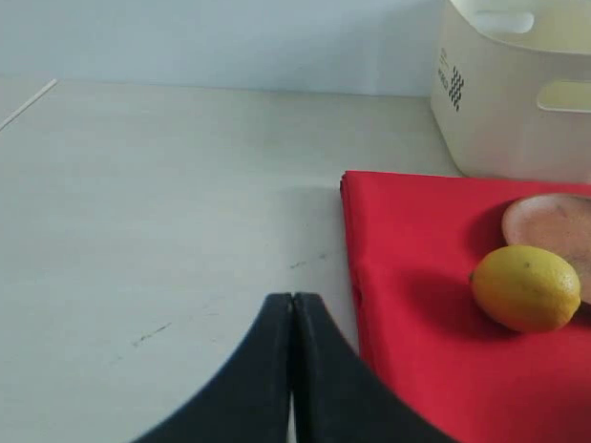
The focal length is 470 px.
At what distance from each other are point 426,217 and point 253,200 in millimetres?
164

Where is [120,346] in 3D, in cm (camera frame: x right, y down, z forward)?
(-11.8, 8.4, 32.3)

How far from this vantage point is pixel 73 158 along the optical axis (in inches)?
19.95

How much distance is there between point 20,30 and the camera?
63.0 cm

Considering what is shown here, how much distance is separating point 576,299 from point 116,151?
0.454m

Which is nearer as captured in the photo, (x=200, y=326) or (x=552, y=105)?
(x=200, y=326)

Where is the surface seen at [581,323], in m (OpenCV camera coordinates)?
(0.192, 0.068, 0.323)

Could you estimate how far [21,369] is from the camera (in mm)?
307

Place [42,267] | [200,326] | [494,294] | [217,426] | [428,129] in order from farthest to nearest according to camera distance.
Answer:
[428,129] → [42,267] → [200,326] → [494,294] → [217,426]

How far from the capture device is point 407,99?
656 millimetres

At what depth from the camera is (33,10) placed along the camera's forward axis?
613 mm

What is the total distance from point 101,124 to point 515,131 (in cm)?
46.1

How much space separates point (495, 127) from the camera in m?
0.439

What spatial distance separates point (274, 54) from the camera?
635 millimetres

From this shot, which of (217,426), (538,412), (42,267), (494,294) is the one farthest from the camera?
(42,267)

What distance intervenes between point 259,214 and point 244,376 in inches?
14.33

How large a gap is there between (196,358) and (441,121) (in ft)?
1.320

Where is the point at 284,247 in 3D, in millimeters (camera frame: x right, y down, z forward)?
(-10, 23, 405)

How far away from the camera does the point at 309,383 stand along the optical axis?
0.079m

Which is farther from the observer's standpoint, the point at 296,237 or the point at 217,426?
the point at 296,237

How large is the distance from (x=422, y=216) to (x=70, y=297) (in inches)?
11.39

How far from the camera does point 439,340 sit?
1.005 feet
